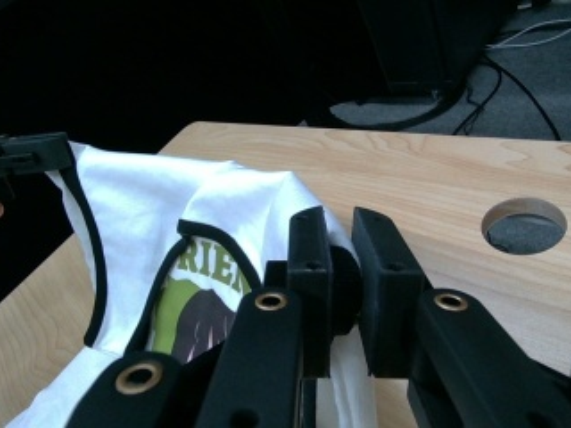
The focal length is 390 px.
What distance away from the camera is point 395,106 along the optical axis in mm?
1665

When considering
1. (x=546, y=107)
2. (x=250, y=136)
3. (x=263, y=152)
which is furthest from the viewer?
(x=546, y=107)

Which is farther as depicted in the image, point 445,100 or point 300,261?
point 445,100

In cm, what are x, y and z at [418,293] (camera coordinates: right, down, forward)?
(2.5, 1.5, 7.2)

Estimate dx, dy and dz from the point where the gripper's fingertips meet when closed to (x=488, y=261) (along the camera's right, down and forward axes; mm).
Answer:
(119, 24, 135)

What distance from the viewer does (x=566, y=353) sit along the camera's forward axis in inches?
7.58

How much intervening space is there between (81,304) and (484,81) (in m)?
1.642

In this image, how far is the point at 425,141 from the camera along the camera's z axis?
0.355 meters

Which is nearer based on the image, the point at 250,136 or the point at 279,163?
the point at 279,163

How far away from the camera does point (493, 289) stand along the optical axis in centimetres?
23.3

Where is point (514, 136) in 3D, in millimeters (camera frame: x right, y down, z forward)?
(772, -261, 1268)

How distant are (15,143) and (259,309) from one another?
0.967ft

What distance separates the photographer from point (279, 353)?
5.6cm

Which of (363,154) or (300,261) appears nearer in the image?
(300,261)

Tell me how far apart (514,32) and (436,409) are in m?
2.068

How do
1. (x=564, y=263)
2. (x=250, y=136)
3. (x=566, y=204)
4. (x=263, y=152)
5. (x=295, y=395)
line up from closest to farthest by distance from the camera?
(x=295, y=395), (x=564, y=263), (x=566, y=204), (x=263, y=152), (x=250, y=136)

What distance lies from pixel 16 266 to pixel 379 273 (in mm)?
1118

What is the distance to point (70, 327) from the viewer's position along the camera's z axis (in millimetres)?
422

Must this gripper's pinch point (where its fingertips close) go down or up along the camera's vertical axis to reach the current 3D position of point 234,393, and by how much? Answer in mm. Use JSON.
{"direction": "down", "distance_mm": 16}

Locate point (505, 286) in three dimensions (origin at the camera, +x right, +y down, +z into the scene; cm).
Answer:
(13.5, 4.4, 23.1)

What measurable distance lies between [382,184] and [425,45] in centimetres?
128.3

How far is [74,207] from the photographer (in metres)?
0.300

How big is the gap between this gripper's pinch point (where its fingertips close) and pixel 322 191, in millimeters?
269

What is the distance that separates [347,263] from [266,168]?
0.373m

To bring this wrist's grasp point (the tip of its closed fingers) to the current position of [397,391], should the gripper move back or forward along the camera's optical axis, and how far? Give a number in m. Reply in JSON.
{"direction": "forward", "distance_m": 0.108}

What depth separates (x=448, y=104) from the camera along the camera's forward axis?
4.987 ft

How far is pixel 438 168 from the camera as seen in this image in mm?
326
